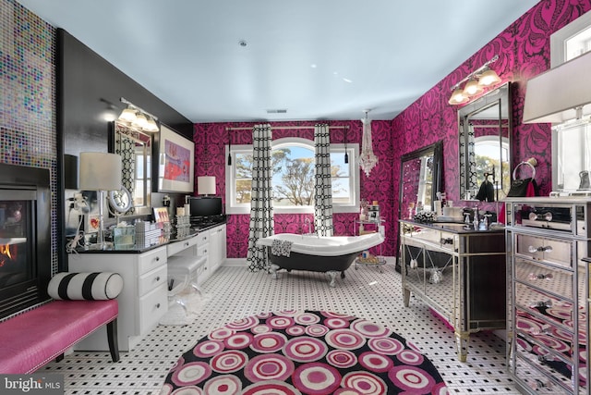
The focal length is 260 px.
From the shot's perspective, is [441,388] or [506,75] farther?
[506,75]

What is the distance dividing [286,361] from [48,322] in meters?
1.54

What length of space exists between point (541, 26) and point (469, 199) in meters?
1.54

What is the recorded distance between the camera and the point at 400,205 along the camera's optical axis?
15.1ft

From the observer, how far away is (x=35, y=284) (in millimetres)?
2066

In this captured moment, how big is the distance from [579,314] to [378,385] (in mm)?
1088

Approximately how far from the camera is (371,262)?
15.5ft

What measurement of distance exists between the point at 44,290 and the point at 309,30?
310 centimetres

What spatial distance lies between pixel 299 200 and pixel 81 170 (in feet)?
11.7

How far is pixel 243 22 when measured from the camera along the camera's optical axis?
2.22m

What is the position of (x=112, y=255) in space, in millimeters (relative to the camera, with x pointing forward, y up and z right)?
(2238, -493, -1554)

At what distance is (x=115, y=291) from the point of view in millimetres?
2074

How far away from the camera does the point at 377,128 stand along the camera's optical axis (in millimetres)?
5090

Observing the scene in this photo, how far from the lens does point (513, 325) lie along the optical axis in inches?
70.1

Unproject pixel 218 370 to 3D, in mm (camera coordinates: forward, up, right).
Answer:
(1429, -934, -417)

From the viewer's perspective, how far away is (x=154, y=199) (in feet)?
12.5

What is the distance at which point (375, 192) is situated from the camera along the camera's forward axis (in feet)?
16.7

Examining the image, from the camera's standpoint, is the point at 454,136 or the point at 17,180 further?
the point at 454,136

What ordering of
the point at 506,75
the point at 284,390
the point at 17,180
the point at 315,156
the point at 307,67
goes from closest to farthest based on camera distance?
the point at 284,390, the point at 17,180, the point at 506,75, the point at 307,67, the point at 315,156

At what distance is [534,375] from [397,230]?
10.7ft

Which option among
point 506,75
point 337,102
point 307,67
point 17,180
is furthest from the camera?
point 337,102

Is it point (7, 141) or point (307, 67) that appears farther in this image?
point (307, 67)

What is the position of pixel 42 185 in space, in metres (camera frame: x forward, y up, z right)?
(2.12, 0.10, -2.04)
